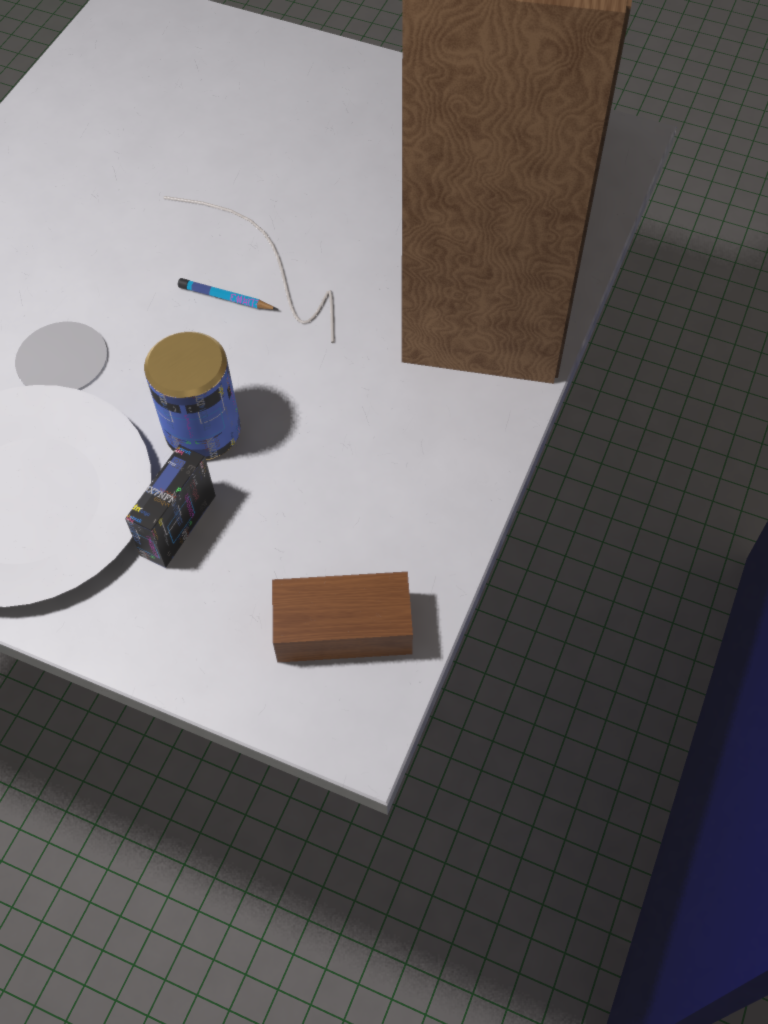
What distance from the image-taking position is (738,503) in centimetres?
205.7

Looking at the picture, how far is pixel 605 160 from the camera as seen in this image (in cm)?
129.4

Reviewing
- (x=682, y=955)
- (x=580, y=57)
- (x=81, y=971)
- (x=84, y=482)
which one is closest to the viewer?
(x=580, y=57)

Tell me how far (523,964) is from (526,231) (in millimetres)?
1141

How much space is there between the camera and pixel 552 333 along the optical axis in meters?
1.072

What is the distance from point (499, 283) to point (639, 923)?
1060mm

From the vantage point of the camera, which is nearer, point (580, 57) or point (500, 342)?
point (580, 57)

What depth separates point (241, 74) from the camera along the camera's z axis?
137.5 cm

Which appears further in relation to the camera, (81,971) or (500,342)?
(81,971)

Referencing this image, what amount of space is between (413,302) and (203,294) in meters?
0.255

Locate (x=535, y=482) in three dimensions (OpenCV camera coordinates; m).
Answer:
(0.276, -0.054, 2.085)

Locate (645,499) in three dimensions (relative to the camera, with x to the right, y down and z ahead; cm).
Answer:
(47.2, -2.3, 206.4)

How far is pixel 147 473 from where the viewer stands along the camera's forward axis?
1063 mm

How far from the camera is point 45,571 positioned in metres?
1.026

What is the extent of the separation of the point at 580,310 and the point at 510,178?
28.9 cm

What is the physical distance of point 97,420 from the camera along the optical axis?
1102 millimetres

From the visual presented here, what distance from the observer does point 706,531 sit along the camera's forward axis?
6.656ft
